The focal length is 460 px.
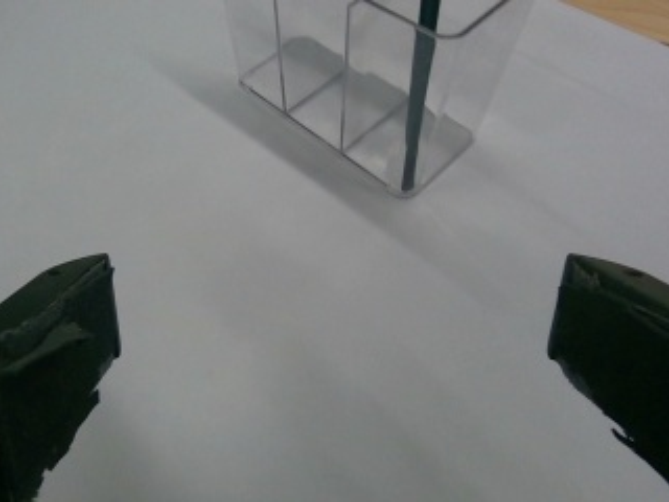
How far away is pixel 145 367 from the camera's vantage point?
177 millimetres

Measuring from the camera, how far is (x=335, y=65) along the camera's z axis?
0.190 m

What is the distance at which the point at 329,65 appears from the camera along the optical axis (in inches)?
7.60

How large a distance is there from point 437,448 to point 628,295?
0.112m

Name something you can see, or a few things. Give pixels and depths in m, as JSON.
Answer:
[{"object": "organizer", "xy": [371, 86], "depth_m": 0.182}, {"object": "brush handle", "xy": [417, 95], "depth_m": 0.170}]

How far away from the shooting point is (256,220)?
8.44 inches

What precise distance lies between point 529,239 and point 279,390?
0.129 metres

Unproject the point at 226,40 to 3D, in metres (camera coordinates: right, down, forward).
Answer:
(-0.069, -0.134, 0.283)

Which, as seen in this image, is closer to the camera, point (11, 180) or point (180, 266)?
point (180, 266)

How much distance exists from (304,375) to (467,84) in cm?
12.8

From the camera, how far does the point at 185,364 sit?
0.586 ft

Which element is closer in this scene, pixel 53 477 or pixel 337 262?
pixel 53 477

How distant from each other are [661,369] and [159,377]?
0.161 m

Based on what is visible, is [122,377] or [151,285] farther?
[151,285]

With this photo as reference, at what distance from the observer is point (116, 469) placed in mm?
159

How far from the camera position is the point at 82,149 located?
0.770ft

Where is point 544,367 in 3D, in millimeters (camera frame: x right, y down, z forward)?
(81, 45, 184)

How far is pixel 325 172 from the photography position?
0.230 m
